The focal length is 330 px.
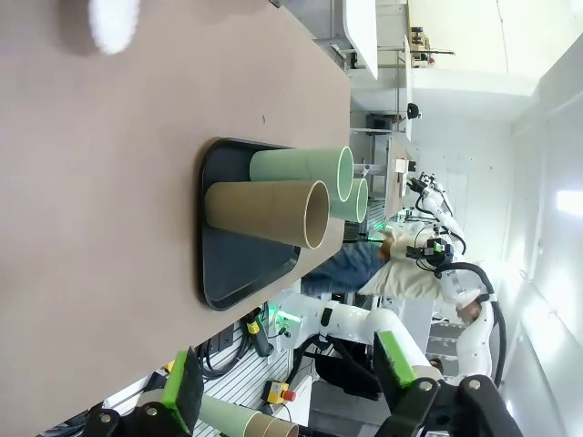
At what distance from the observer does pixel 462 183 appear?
15.100ft

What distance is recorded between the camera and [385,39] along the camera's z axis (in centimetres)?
373.5

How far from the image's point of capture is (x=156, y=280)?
0.380 metres

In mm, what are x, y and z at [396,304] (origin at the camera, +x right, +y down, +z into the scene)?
(829, 638, 2457)

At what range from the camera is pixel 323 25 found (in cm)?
310.8

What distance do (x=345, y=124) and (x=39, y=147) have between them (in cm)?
93.0

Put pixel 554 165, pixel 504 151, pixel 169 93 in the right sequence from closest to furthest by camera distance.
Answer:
pixel 169 93, pixel 554 165, pixel 504 151

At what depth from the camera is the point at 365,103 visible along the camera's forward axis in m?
4.372

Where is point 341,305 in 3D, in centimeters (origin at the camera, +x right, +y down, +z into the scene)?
(15.4, 25.2, 98.8)

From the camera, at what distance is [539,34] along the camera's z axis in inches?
116.90

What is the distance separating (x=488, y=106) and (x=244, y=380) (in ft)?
14.350

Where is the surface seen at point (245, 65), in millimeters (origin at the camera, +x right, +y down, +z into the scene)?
(-74, -258, 492)

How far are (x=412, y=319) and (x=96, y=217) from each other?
2468 millimetres

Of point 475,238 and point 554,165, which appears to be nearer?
point 554,165

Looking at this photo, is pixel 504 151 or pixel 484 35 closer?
pixel 484 35

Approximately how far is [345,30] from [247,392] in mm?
1269

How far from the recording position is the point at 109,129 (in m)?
0.293

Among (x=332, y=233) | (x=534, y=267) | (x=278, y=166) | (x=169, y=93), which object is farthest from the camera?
(x=534, y=267)

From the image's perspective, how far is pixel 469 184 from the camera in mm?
4540

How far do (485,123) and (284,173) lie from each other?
5.027m

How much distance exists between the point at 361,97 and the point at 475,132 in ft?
6.250

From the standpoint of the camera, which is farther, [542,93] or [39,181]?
[542,93]

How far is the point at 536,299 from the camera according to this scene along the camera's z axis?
3.138 metres
